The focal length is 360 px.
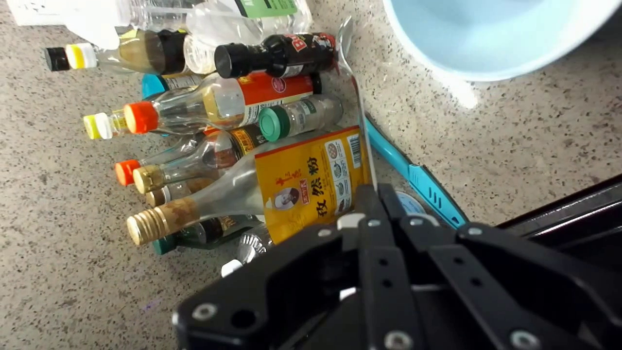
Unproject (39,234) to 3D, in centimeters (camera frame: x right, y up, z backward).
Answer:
(-35.6, -7.7, -46.4)

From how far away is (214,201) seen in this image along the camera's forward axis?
1.246 ft

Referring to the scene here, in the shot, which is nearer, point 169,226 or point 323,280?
point 323,280

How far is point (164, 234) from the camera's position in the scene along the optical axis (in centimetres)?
34.2

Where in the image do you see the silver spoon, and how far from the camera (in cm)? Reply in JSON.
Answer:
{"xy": [345, 44], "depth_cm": 44.9}

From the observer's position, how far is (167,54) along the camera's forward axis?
1.647ft

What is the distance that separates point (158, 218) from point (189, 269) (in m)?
0.227

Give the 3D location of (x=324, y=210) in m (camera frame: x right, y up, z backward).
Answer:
(0.014, -0.042, -0.433)

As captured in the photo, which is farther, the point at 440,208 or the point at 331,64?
the point at 331,64

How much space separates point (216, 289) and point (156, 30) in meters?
0.373

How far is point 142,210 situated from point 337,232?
500 millimetres

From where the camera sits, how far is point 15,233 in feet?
1.485

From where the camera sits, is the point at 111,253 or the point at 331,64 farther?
the point at 111,253

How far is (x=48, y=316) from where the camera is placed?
43.2 cm

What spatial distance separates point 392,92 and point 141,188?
1.011ft

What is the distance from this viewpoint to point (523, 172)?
34.1 centimetres

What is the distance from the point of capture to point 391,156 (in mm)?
433

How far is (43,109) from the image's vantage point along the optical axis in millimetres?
537
